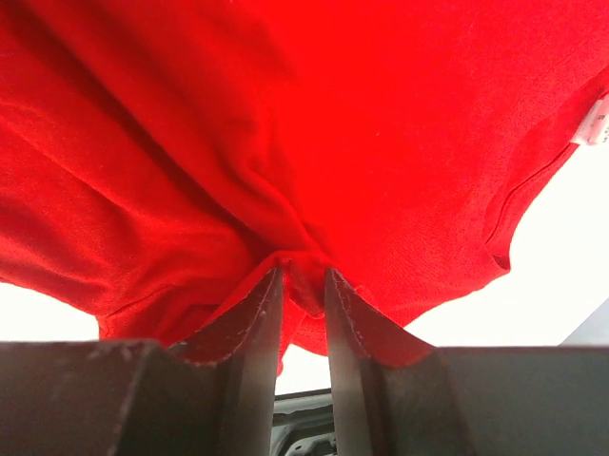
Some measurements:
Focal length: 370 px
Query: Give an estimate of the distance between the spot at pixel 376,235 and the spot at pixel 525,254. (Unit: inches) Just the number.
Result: 6.1
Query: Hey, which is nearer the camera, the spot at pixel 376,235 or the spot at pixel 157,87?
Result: spot at pixel 157,87
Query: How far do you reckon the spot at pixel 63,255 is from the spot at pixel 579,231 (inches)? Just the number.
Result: 13.5
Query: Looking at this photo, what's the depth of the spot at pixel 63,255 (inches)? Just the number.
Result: 4.9
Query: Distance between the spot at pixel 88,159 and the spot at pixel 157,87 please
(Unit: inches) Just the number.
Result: 1.2
